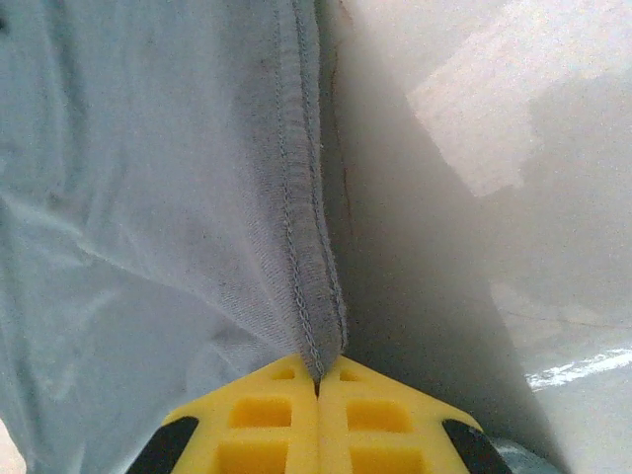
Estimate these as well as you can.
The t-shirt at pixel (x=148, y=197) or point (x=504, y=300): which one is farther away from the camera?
The t-shirt at pixel (x=148, y=197) is further.
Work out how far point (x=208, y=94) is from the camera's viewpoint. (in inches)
Depth: 7 inches.
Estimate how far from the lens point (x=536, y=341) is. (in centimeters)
Approximately 13 centimeters.
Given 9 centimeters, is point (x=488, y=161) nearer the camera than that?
Nope.
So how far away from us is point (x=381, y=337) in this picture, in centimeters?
Its depth is about 16 centimeters.
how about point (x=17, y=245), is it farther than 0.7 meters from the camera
Nope.
